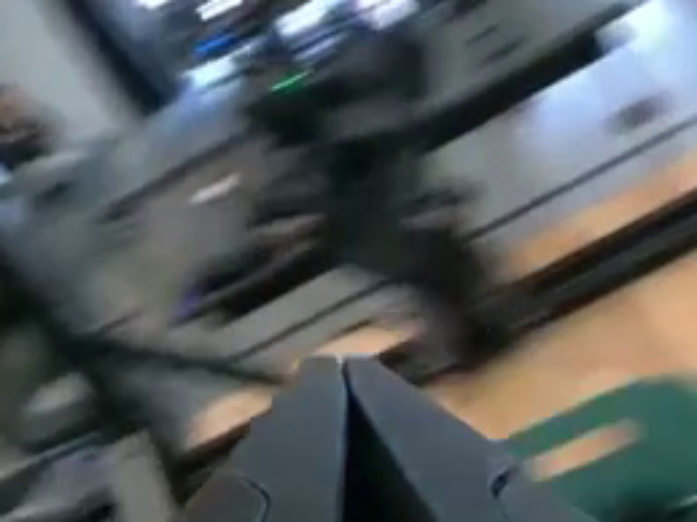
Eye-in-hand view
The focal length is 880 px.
How far is point (x=493, y=262) from me, looking through this camera?
0.917 meters
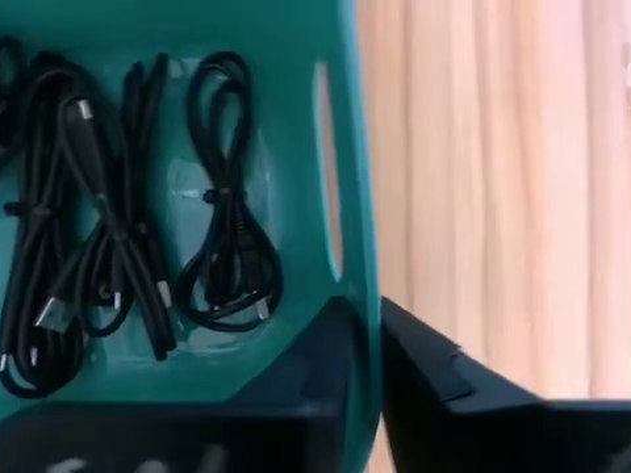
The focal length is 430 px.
How far is point (x=91, y=306) from me, looking through this camera?
0.190 meters
